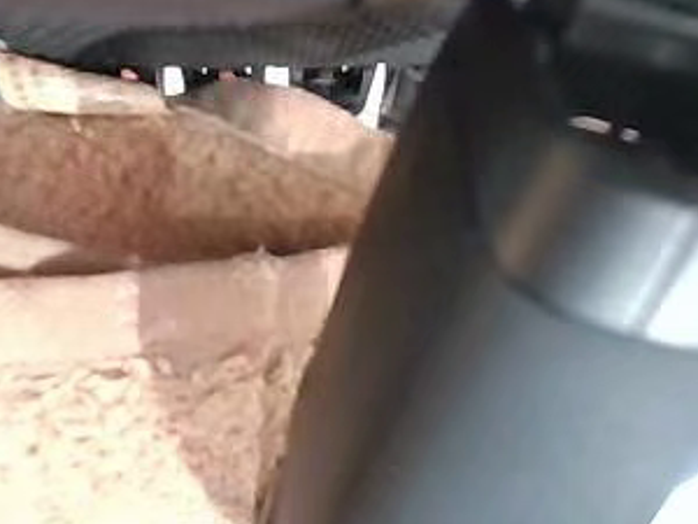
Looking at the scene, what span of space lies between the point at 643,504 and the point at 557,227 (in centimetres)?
3.1

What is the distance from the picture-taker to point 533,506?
6.7 centimetres

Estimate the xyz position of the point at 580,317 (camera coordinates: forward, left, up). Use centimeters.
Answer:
(5.4, -1.7, -0.4)

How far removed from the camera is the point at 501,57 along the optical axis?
0.055 metres

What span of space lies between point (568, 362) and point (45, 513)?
0.261 feet

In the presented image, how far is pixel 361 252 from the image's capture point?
6.7 cm

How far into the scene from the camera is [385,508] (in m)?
0.071

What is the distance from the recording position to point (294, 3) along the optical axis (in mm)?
66

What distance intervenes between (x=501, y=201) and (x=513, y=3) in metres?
0.016

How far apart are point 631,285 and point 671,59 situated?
18 millimetres

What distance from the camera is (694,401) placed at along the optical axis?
60 millimetres

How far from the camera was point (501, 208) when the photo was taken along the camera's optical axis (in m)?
0.054

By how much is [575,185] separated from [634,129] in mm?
11

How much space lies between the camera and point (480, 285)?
56 mm

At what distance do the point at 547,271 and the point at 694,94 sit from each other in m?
0.018

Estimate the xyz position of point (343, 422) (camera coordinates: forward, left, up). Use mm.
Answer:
(70, 1, -16)

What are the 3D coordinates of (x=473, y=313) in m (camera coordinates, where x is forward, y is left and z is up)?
(0.057, -0.010, -0.004)

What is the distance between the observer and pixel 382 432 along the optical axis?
0.220 feet
